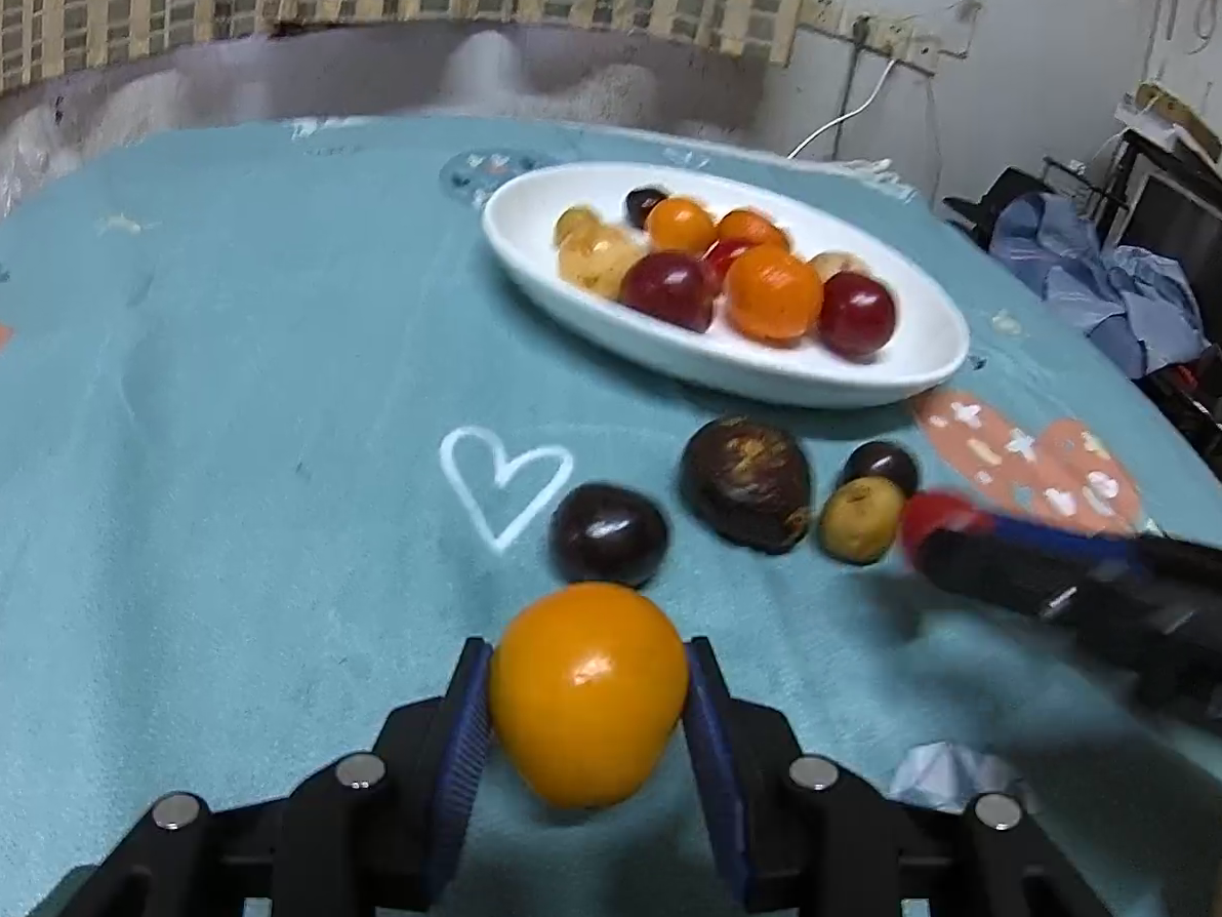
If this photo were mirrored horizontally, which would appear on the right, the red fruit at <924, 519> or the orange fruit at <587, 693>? The orange fruit
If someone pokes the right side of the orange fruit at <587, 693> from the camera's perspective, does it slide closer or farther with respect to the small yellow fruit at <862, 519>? Farther
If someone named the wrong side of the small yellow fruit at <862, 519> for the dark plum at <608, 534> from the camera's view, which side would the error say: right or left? Right
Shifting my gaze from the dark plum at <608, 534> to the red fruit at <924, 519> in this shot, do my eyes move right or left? Right
